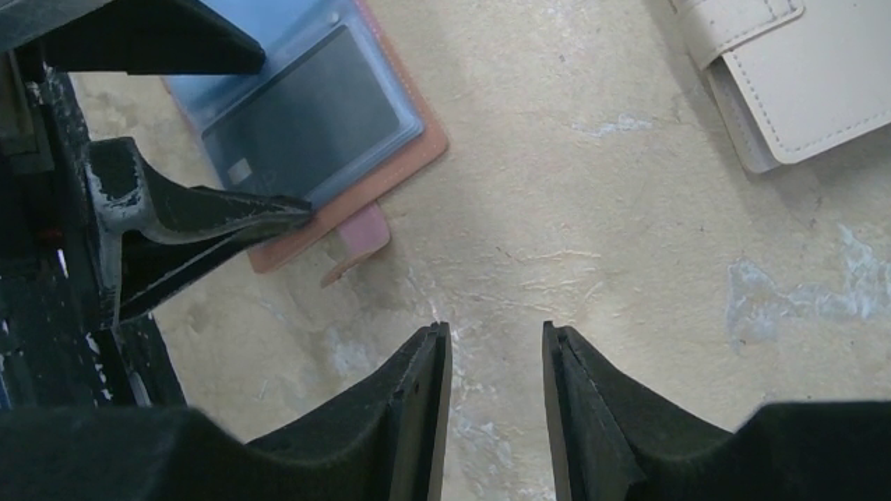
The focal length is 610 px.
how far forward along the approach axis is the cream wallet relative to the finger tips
9.4 centimetres
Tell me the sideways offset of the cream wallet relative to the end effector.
Right: 10.0 centimetres
